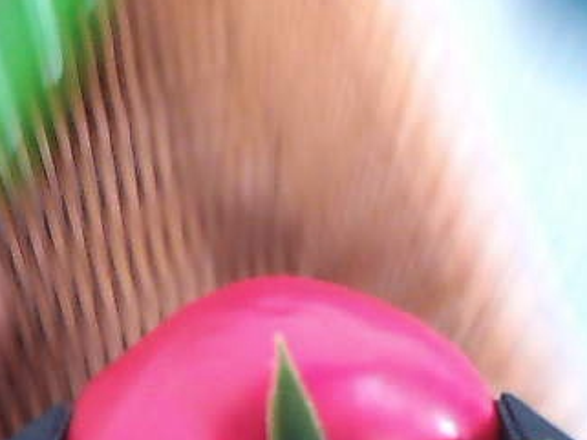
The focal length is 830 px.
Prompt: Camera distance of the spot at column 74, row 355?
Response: About 21.7cm

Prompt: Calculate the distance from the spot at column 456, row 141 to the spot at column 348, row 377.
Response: About 9.5cm

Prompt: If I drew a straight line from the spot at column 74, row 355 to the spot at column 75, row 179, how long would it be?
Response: About 4.7cm

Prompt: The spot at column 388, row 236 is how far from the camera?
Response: About 20.2cm

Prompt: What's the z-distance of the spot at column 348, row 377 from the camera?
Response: About 11.5cm

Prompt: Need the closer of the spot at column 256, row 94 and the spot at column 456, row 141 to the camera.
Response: The spot at column 456, row 141

